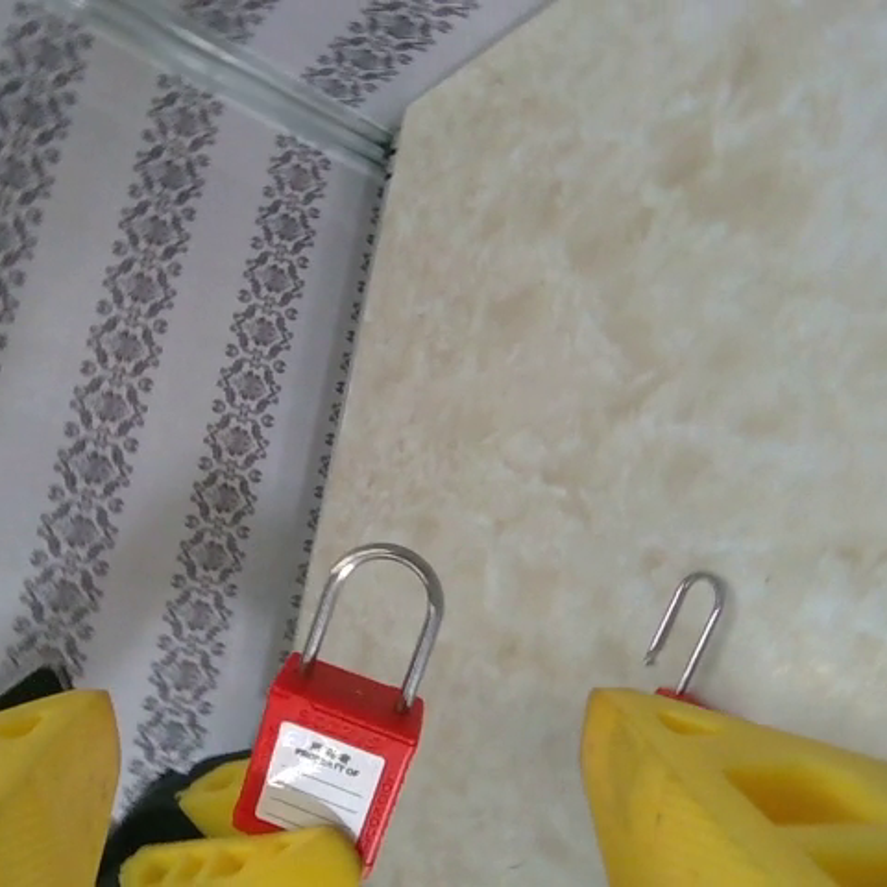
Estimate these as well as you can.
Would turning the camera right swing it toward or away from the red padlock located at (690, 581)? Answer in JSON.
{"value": "toward"}

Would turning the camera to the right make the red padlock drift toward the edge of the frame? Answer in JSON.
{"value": "no"}

